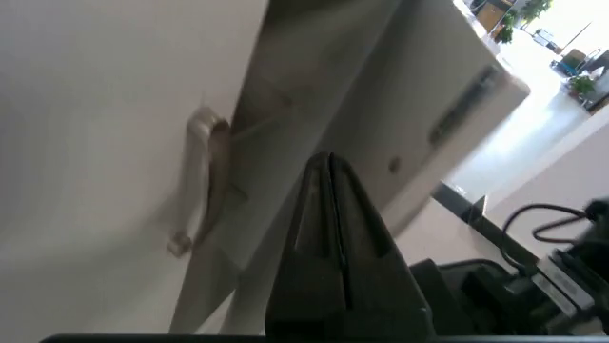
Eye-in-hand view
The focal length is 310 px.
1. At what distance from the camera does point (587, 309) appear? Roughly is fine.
25 cm
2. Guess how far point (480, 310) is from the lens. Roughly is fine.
29 cm
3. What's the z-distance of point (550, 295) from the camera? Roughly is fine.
27 cm
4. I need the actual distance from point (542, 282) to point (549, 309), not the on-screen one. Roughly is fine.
2 cm
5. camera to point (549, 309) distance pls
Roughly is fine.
27 cm
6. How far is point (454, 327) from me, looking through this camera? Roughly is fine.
27 cm
